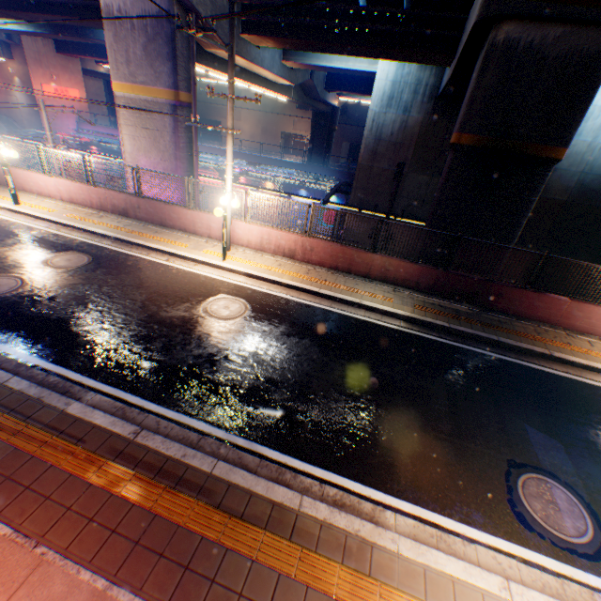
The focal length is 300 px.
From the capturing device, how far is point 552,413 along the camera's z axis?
6.81 m

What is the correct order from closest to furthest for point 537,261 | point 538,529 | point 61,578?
point 61,578, point 538,529, point 537,261

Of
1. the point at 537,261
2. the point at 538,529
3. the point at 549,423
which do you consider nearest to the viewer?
the point at 538,529

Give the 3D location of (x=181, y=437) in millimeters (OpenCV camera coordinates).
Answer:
(-2011, 2313, 5086)

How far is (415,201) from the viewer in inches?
776

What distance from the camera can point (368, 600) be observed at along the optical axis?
11.4ft

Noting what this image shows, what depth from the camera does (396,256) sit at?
34.7ft

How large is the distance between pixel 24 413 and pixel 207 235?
895 centimetres

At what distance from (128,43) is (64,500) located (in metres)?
15.2

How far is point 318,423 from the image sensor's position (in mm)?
5707

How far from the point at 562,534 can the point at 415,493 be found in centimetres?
223

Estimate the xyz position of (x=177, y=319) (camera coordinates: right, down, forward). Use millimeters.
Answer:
(-3221, 506, 7898)

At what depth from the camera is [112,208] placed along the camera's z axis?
44.0 ft

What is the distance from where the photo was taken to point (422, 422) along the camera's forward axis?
6086mm

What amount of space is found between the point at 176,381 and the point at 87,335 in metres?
2.63

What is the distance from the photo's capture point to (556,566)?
4.21m

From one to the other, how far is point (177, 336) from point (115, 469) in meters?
3.39

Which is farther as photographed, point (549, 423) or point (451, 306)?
point (451, 306)

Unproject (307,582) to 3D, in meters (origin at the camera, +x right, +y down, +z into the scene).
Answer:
(0.08, 3.32, 3.53)

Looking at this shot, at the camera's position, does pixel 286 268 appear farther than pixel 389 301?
Yes

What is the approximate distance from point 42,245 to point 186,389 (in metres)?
8.89

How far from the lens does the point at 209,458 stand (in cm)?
464

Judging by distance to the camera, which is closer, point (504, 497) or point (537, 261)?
point (504, 497)
